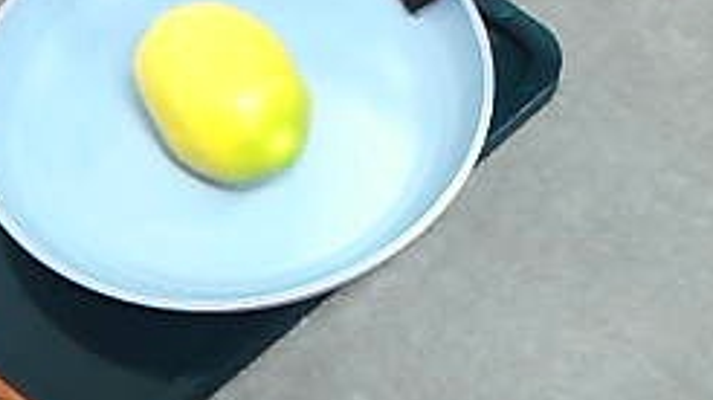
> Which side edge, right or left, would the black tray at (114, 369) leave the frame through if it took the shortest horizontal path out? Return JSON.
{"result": "left"}
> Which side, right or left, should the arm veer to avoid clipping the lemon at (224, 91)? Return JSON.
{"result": "right"}
